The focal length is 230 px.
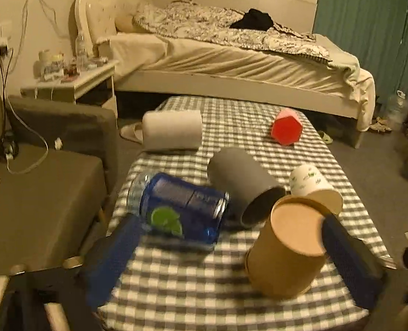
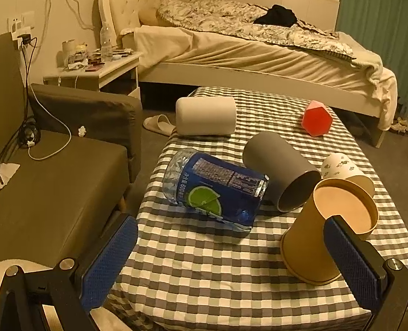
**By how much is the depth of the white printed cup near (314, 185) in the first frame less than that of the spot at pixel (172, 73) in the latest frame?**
105.1 cm

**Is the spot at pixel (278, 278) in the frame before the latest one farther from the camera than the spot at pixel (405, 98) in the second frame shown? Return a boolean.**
False

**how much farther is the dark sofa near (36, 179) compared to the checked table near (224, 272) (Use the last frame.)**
34.5 cm

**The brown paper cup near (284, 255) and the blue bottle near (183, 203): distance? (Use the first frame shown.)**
11.1 cm

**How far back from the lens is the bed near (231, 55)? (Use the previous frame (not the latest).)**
120.8 cm

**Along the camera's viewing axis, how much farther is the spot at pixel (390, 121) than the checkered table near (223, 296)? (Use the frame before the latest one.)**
165.8 cm

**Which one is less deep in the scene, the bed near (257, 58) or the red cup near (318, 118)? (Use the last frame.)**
The red cup

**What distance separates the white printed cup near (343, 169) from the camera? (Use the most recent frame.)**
25.8 cm

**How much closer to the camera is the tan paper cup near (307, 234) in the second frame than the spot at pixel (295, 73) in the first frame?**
104.8 cm

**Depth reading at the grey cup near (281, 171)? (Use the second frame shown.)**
25.3 cm

